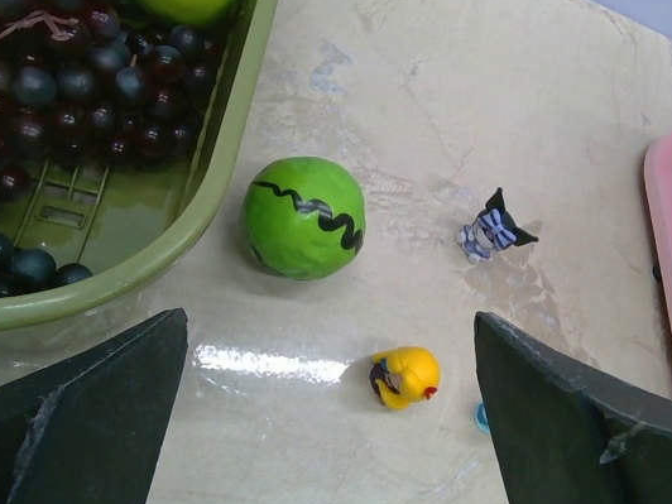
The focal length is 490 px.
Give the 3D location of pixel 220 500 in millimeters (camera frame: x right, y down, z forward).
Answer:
(-68, 147, 295)

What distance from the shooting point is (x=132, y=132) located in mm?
281

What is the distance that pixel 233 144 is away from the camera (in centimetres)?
18.5

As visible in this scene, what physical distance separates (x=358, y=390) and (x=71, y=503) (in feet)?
0.883

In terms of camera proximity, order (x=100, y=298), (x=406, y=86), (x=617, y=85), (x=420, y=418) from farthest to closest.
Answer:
(x=617, y=85), (x=406, y=86), (x=420, y=418), (x=100, y=298)

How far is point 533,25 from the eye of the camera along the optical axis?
570 mm

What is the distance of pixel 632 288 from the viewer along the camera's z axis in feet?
1.582

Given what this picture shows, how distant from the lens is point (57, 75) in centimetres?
25.0

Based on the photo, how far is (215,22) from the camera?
0.302 meters

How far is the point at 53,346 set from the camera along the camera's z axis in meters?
0.290

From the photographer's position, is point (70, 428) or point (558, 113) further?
point (558, 113)

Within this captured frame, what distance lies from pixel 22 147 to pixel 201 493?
0.213 meters

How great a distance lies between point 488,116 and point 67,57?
379mm

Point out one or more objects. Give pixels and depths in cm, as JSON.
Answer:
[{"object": "yellow toy", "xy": [404, 377], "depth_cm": 30.6}]

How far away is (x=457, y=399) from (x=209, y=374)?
18.5 centimetres

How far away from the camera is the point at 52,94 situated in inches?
9.78

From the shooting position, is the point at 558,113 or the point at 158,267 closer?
the point at 158,267

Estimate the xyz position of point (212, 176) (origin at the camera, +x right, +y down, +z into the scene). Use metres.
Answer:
(-0.044, -0.027, 0.178)
